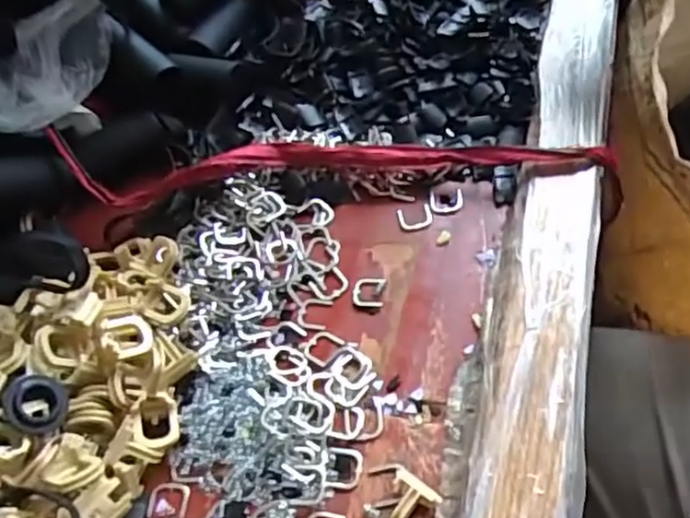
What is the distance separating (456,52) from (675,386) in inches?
10.04

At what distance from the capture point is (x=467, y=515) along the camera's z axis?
0.283m

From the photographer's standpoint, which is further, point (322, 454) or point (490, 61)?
point (490, 61)

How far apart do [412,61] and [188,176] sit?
0.164 metres

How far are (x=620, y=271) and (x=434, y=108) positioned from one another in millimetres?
251

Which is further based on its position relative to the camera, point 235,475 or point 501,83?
point 501,83

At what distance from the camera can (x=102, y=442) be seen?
13.38 inches

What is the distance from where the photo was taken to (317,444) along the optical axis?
0.323 meters

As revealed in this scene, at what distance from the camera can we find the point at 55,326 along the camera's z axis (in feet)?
1.100

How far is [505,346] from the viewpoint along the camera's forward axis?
0.327 metres

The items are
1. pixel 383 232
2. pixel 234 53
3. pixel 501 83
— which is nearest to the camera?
pixel 383 232

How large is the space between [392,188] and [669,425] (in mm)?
219

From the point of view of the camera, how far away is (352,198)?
0.417m

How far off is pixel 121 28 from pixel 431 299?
0.266m

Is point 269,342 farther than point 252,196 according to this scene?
No

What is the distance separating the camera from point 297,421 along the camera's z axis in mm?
329

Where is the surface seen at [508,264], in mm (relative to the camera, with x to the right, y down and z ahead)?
(87, 3, 359)

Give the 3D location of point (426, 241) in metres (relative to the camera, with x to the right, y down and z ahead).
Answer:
(0.046, -0.010, 0.389)

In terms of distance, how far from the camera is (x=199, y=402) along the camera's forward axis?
0.343 meters

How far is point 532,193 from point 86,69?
28.2 cm

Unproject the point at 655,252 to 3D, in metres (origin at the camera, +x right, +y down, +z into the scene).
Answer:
(0.234, -0.005, 0.507)

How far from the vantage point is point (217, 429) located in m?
0.332

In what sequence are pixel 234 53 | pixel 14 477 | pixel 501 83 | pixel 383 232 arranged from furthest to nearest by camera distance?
pixel 234 53 → pixel 501 83 → pixel 383 232 → pixel 14 477
